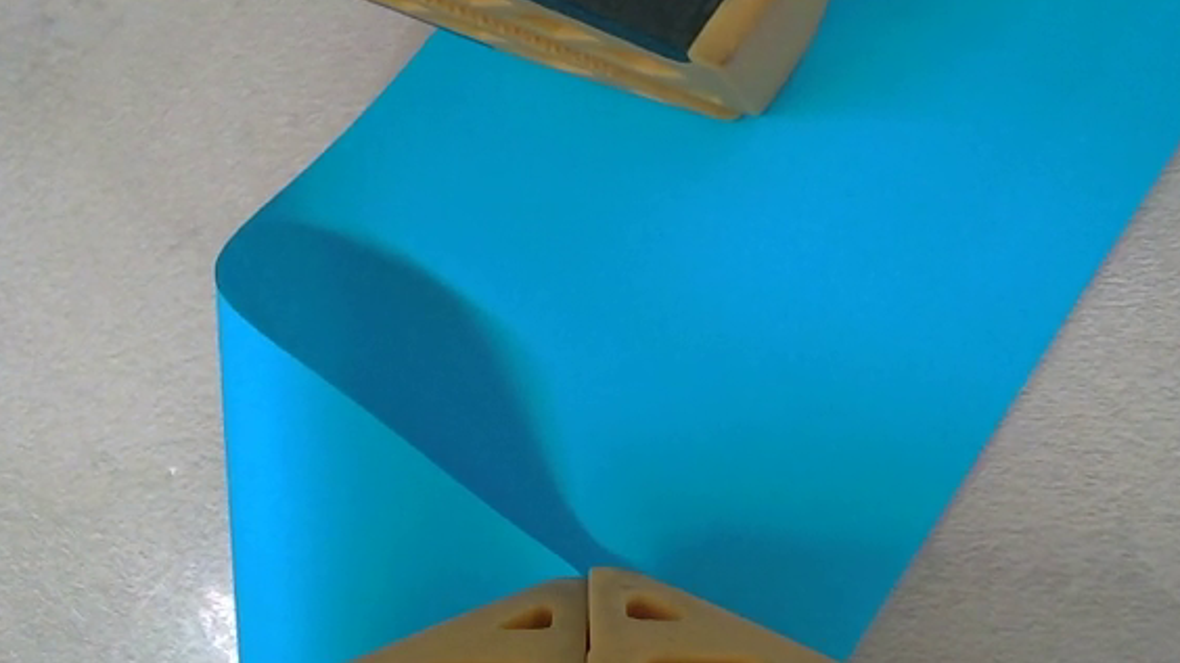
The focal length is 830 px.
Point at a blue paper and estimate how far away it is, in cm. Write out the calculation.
Location: (561, 325)
Opposite edges: (223, 326), (1122, 228)
Apparent span = sqrt((1122 - 223)^2 + (326 - 228)^2) = 904 px
Actual span: about 12.1 cm
Depth = focal length * actual span / apparent span = 830 * 12.1 / 904 = 11.1 cm
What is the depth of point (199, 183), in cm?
13.7
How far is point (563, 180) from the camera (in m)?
0.118
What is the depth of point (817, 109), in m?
0.113
